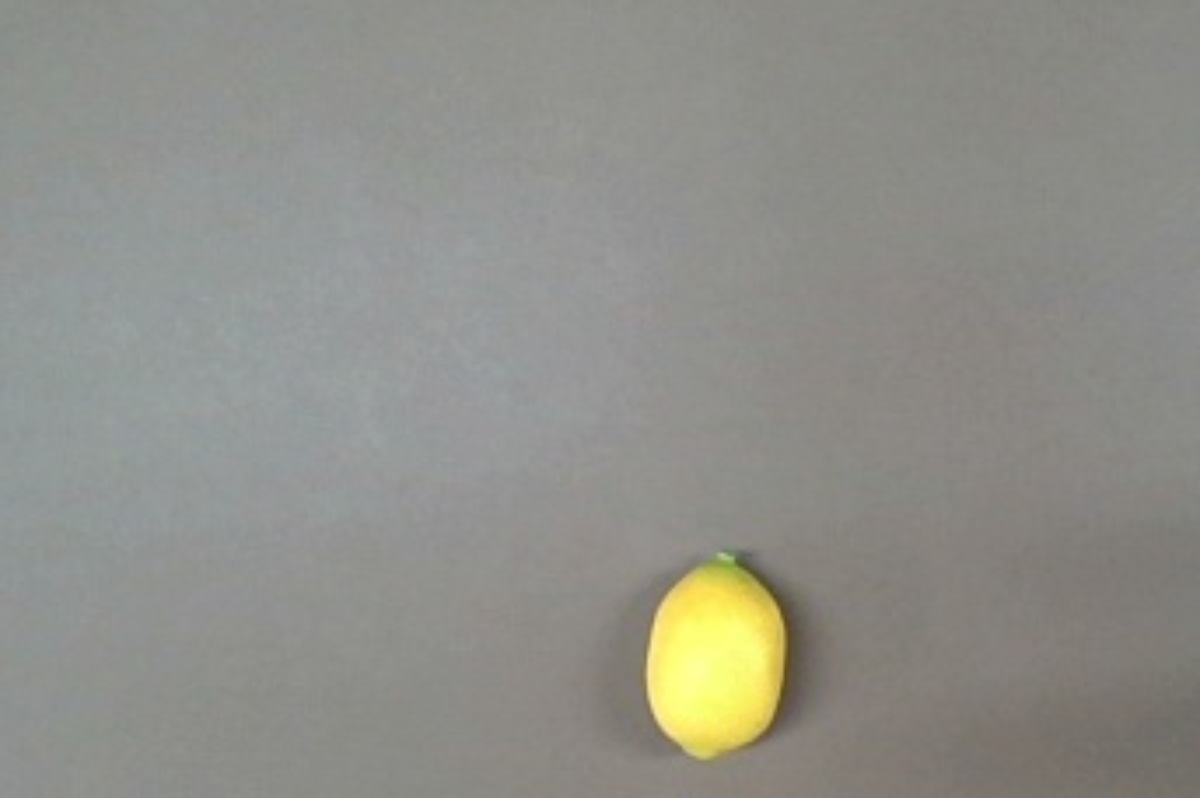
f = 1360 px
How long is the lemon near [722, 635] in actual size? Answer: 9.0 cm
